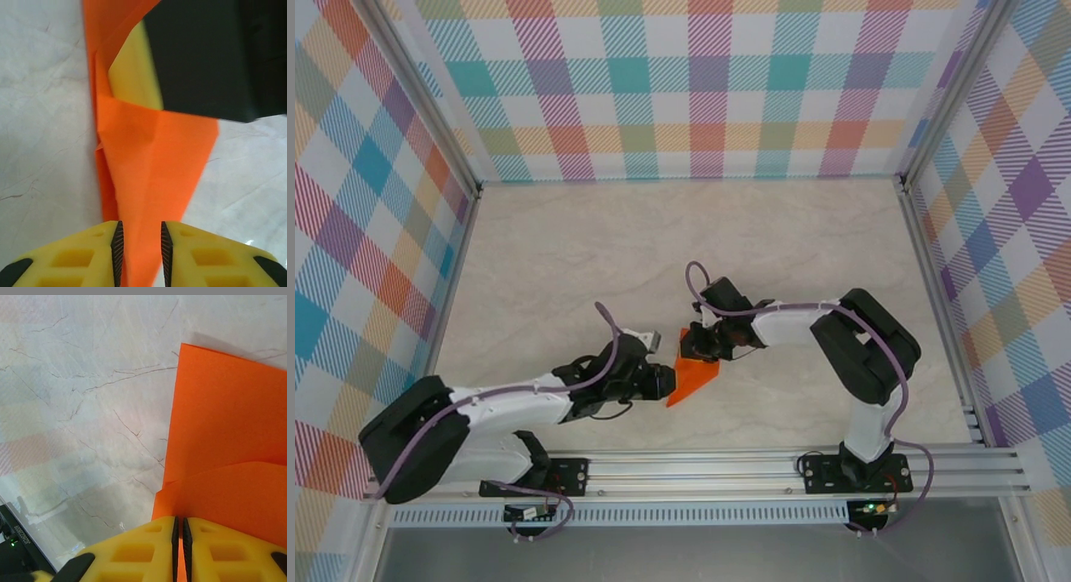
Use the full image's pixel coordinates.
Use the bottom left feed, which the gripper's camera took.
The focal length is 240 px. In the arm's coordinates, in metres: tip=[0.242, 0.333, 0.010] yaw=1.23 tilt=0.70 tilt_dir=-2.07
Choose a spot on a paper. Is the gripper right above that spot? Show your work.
Paper: at (259, 432)
Spot straight below the gripper: (182, 527)
Error right in the image ≈ 0.026 m
Error up in the image ≈ 0.045 m
Image right, in the arm's axes = (cos(yaw), sin(yaw)) = (cos(1.23), sin(1.23)) = (0.334, 0.942)
Image up, in the arm's axes = (-sin(yaw), cos(yaw)) = (-0.942, 0.334)
Move = error right × image right + error up × image up = 0.026 × (0.334, 0.942) + 0.045 × (-0.942, 0.334) = (-0.034, 0.040) m
Target = tip + move = (0.242, 0.333) + (-0.034, 0.040) = (0.208, 0.373) m
Distance to move = √((-0.034)² + 0.040²) = 0.052 m
Lined up (within 0.02 m)? 0.052 ≥ 0.02, so no
